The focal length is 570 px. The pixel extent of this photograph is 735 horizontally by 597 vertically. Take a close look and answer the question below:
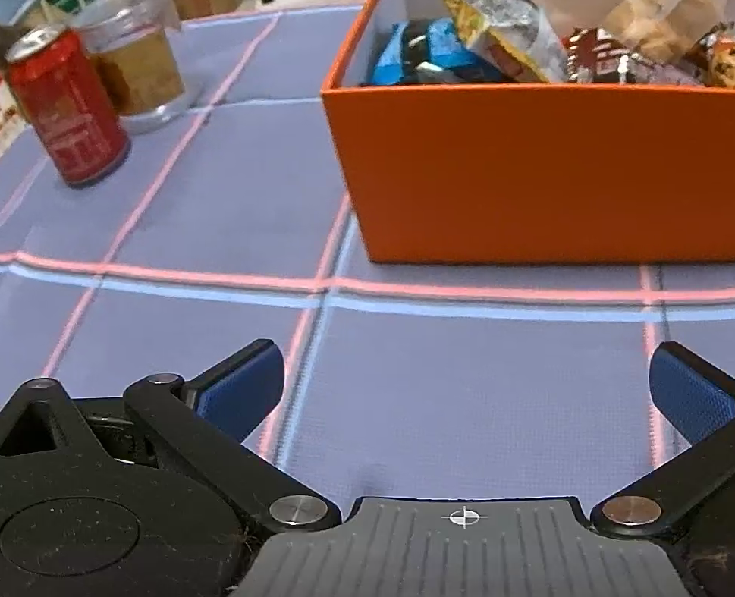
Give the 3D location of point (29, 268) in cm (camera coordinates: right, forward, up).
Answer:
(-23.7, 34.4, 1.1)

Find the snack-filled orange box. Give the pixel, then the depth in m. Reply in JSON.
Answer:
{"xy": [627, 178], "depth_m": 0.208}

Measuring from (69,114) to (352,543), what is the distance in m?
0.381

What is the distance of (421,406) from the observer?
0.234m

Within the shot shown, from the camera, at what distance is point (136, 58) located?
1.217 feet

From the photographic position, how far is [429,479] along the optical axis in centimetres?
21.3

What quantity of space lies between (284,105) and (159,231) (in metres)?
0.134

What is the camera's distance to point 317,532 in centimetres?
6.4

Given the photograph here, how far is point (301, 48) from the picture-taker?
0.448m

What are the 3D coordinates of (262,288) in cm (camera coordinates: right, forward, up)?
(-5.5, 29.1, 0.4)

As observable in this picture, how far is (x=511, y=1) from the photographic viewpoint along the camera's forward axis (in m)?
0.219

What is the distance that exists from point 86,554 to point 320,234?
25.7cm

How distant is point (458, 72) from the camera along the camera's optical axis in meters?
0.241

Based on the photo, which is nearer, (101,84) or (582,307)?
(582,307)

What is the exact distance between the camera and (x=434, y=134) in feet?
0.694

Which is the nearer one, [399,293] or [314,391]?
[314,391]

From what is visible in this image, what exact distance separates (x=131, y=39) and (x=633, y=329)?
37.9 cm

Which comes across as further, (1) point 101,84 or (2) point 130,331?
(1) point 101,84
